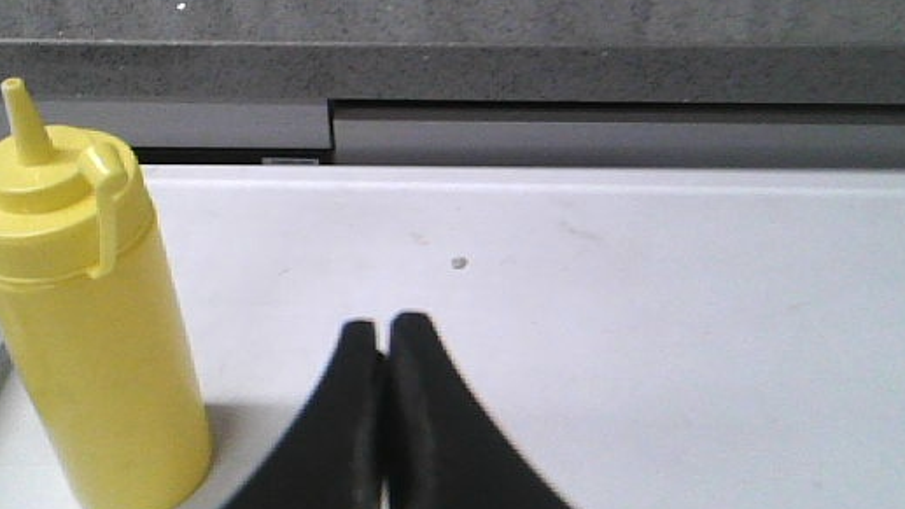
Compared with the jaws, the bottle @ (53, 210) is off to the left.
The remaining forward travel before the fingers are even with the bottle is fifteen centimetres.
